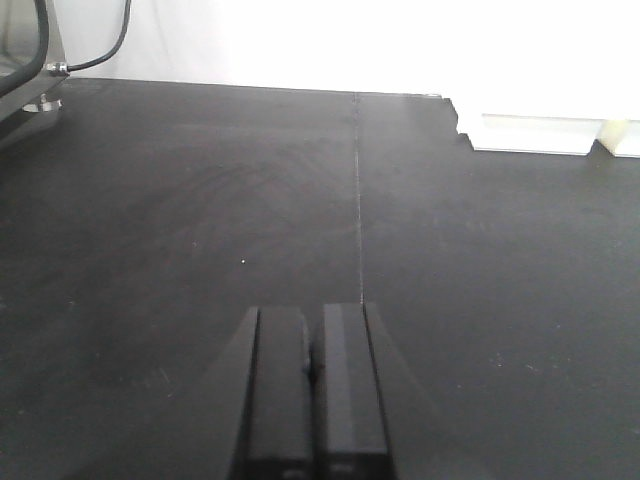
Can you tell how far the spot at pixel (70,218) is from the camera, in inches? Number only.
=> 17.1
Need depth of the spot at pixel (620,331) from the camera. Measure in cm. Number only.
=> 33.7
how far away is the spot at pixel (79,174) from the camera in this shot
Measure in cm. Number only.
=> 50.7
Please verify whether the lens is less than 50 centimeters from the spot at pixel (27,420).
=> yes
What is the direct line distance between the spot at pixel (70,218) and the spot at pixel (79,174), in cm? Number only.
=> 8.8
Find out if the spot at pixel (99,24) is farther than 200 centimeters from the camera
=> no
